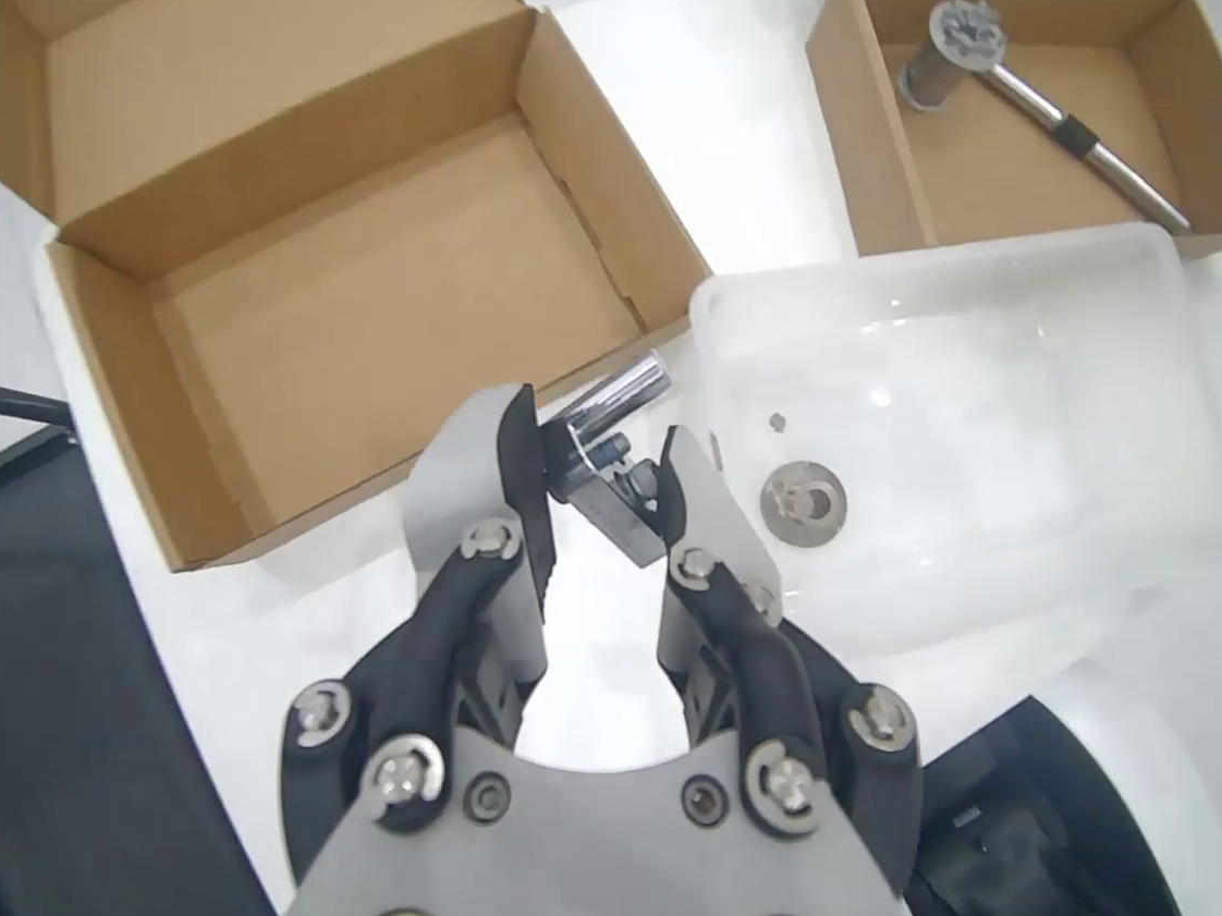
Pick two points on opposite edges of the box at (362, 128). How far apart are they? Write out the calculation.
True span ≈ 32.0 cm
Edge pixels: (60, 285), (559, 26)
Span in the image = √((559 − 60)² + (285 − 26)²) = 562 px
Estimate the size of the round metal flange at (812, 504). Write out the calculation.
True span ≈ 5.9 cm
Edge pixels: (759, 504), (846, 504)
Span in the image = 846 − 759 = 87 px
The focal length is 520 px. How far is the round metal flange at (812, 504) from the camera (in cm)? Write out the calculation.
Depth = focal length × true span ÷ span in the image = 520 × 5.9 ÷ 87 = 35.3 cm
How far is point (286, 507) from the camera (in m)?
0.326
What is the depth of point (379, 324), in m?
0.345
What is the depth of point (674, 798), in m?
0.061
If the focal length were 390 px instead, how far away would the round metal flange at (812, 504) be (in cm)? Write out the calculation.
Depth = focal length × true span ÷ span in the image = 390 × 5.9 ÷ 87 = 26.4 cm
